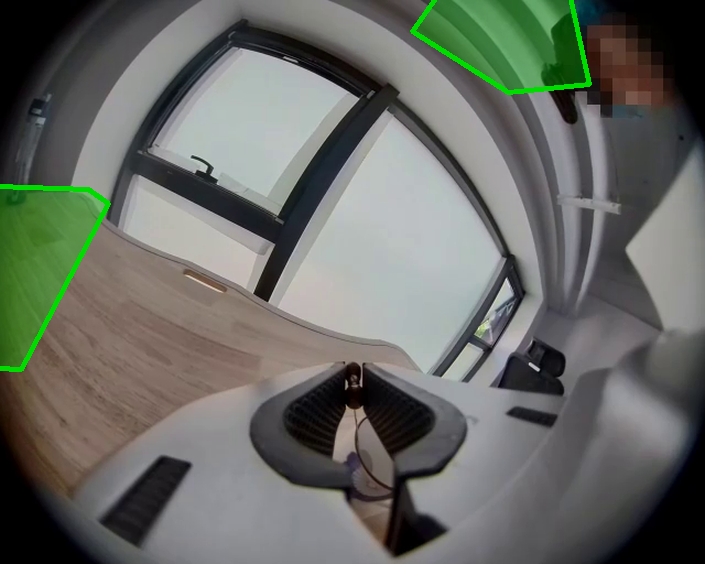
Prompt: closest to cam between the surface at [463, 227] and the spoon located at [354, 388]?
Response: spoon located at [354, 388]

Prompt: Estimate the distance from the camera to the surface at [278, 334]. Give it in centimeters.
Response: 31.9

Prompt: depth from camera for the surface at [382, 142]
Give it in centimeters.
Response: 70.2

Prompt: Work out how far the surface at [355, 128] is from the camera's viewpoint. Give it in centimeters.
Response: 55.4

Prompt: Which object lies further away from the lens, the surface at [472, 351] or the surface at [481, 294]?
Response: surface at [472, 351]

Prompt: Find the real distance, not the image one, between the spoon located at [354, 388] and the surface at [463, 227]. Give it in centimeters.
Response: 129.4

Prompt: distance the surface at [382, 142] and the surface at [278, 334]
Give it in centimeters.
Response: 96.1

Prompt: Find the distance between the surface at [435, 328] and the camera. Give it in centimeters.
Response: 124.7

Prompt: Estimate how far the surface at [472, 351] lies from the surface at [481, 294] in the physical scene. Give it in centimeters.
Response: 81.8

